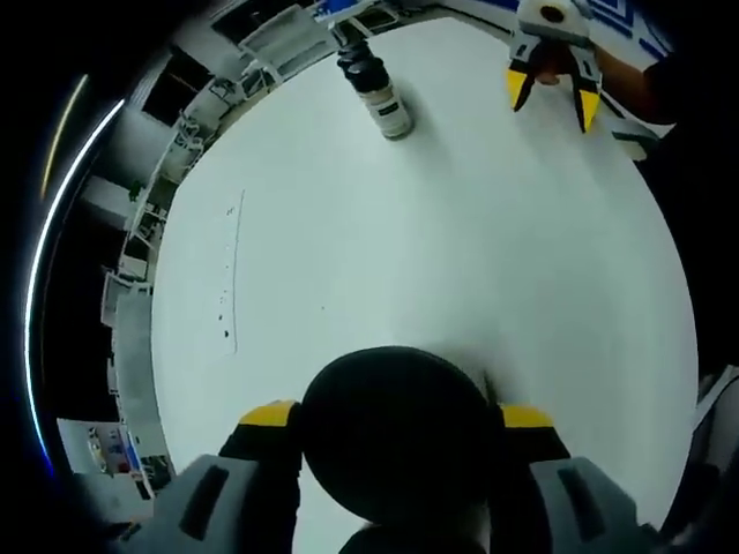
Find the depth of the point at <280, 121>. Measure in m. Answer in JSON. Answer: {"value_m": 0.422}
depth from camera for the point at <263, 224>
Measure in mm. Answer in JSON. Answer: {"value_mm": 348}
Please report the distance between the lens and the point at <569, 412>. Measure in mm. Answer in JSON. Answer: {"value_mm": 148}
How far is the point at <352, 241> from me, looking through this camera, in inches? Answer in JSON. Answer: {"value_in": 10.4}
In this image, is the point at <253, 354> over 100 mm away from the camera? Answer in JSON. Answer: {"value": true}
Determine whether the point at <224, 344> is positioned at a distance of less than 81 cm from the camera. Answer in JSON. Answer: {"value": true}
